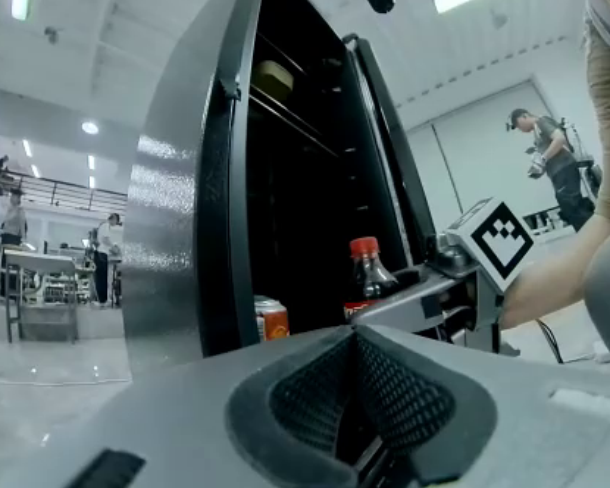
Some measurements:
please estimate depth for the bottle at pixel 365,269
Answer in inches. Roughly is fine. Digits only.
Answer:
8
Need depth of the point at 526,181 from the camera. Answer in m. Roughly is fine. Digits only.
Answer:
1.91
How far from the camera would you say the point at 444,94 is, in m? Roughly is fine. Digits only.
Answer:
2.40
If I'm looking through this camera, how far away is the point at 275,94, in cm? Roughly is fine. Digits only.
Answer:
52
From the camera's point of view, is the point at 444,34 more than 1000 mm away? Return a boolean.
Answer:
True
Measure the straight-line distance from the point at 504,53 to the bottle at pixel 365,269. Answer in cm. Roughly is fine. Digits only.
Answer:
388
